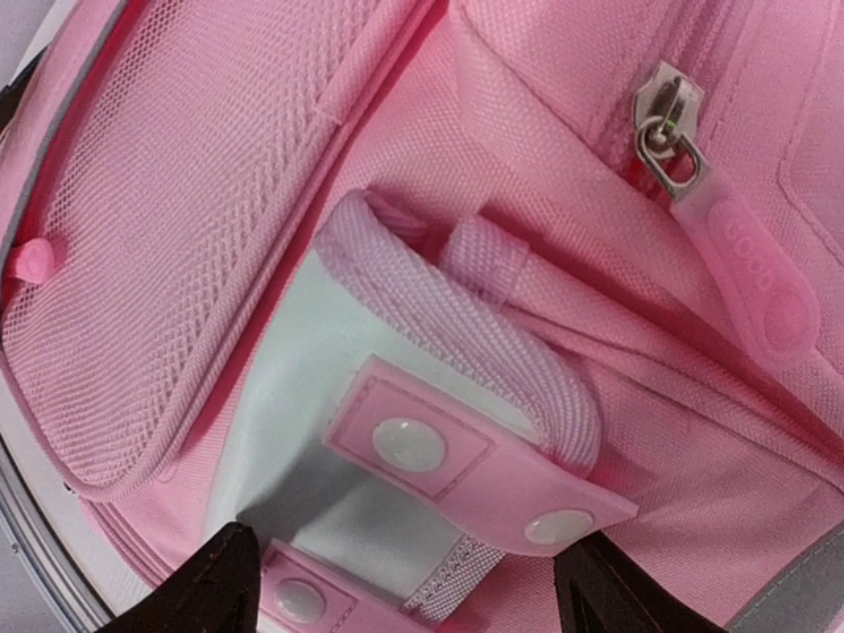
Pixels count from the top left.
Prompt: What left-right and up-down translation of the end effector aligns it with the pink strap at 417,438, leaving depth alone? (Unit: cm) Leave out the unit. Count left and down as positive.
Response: +0.1, -3.1

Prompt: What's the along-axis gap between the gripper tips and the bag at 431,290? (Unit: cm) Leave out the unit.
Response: 1.3

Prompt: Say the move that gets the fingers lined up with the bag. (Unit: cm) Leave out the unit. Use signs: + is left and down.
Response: -0.1, -5.6

